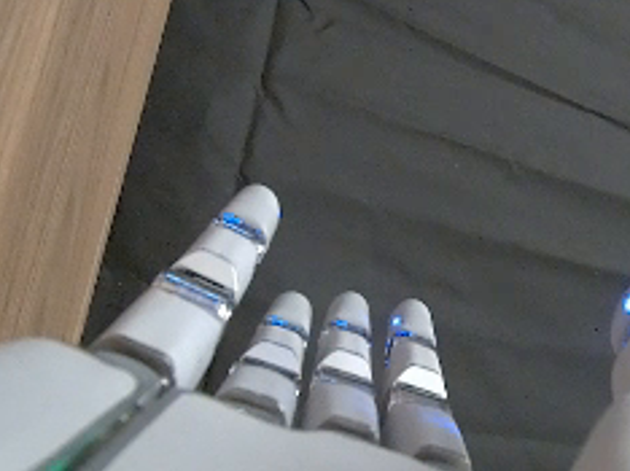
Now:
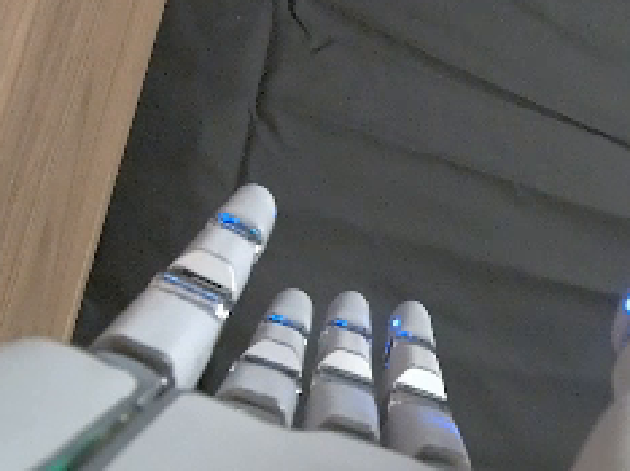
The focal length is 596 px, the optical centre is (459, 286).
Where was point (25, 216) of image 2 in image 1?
[52, 187]
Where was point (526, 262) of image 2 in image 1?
[521, 237]
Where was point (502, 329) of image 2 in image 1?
[496, 301]
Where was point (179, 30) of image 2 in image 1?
[188, 10]
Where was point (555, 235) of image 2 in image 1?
[550, 211]
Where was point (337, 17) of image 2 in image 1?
out of view
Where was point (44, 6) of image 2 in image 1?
out of view
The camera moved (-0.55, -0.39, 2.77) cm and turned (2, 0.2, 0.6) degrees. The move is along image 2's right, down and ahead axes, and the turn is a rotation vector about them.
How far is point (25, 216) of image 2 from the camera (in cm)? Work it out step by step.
Match in image 1: (52, 187)
Lens distortion: small, but non-square pixels can throw off triangulation
Estimated depth ≈ 31.0 cm
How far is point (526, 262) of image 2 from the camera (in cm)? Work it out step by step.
Match in image 1: (521, 237)
Lens distortion: small
With the camera's turn undone = (521, 237) rotated by (-2, -0.2, -0.6) degrees = (518, 257)
Parallax in x = 518 - 526 = -8 px, too small to triangulate
Estimated depth ≈ 65.1 cm
